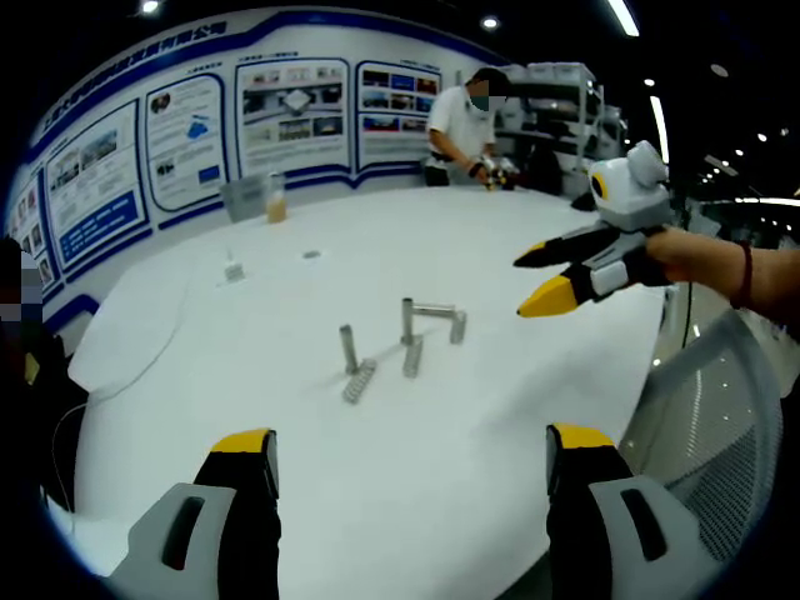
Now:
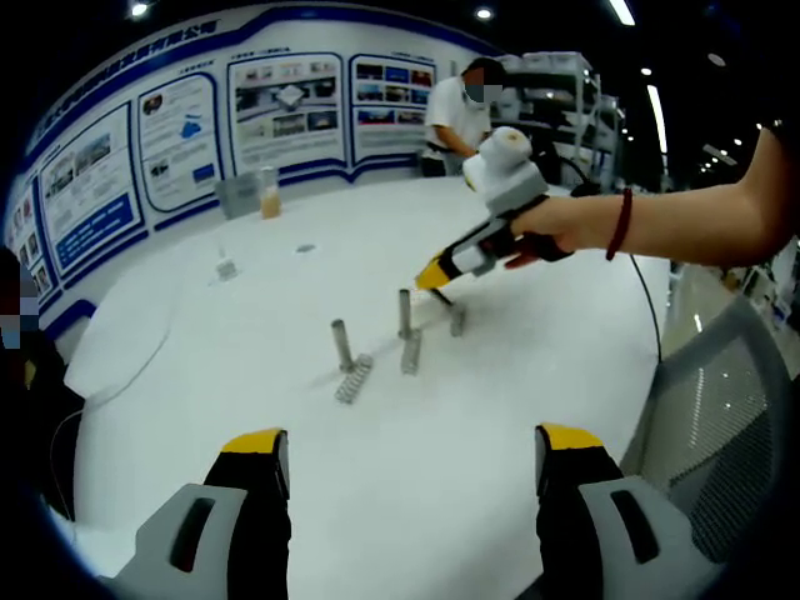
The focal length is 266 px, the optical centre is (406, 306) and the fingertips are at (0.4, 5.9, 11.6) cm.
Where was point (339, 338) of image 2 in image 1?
[346, 342]
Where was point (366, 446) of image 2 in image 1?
[369, 444]
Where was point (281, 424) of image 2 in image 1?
[276, 424]
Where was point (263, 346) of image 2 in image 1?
[270, 348]
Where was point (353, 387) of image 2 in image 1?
[358, 388]
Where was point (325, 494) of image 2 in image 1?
[329, 489]
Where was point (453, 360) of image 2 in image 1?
[452, 365]
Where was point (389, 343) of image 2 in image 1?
[392, 348]
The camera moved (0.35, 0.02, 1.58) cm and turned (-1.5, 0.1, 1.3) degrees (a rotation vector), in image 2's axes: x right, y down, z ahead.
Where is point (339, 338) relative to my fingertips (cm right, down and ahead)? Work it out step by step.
Match in image 1: (346, 342)
Lens distortion: small
Without the rotation = (346, 342) rotated by (1.5, -0.1, -1.3) degrees = (346, 336)
Shift in x = 346 - 339 = 7 px, too small to triangulate
Estimated depth ≈ 22.9 cm
Right of the camera ≈ -6.0 cm
Down from the camera ≈ 2.8 cm
Offset = (right, down, depth) - fingertips = (-6.0, 2.8, 22.9) - (0.4, 5.9, 11.6) = (-6.4, -3.1, 11.3) cm
Between the fingers? no
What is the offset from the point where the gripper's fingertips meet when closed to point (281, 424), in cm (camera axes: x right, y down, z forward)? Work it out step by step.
Match in image 1: (276, 424)
Lens distortion: too large to triangulate
Estimated depth ≈ 20.1 cm
Right of the camera ≈ -11.1 cm
Down from the camera ≈ 10.5 cm
Offset = (right, down, depth) - fingertips = (-11.1, 10.5, 20.1) - (0.4, 5.9, 11.6) = (-11.5, 4.6, 8.5) cm
Between the fingers? no
